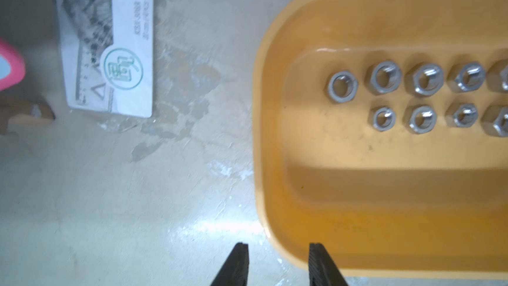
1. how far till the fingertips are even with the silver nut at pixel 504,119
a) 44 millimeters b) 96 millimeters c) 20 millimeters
b
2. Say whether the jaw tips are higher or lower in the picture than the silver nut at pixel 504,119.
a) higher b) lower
b
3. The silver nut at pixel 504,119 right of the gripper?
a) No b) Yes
b
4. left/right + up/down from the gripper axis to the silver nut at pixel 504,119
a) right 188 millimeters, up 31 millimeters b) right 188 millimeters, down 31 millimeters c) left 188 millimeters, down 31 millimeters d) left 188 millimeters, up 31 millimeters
a
